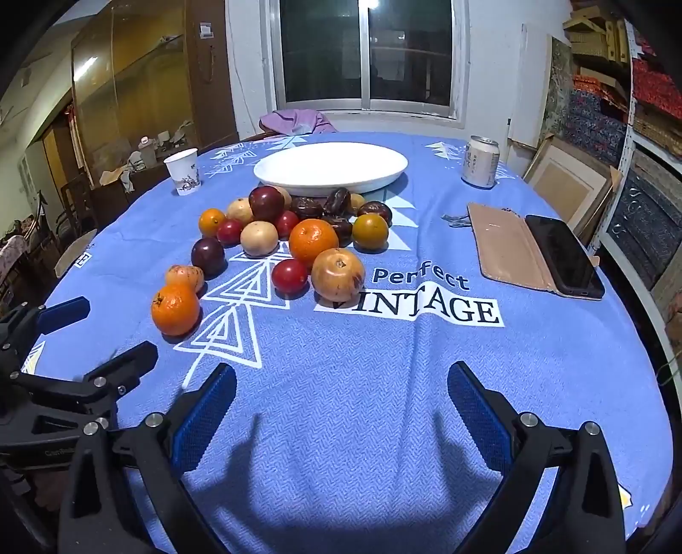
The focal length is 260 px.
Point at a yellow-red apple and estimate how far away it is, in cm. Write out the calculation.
Pixel: (338, 274)
Edges: (332, 302), (343, 248)
Size in the image = √((343 − 332)² + (302 − 248)²) = 55 px
Actual size ≈ 4.5 cm
Depth = focal length × actual size ÷ size in the image = 260 × 4.5 ÷ 55 = 21.3 cm
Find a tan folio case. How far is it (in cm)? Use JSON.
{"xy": [538, 255], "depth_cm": 26.0}
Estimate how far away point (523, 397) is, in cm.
14.4
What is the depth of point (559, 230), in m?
0.284
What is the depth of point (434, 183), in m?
0.412
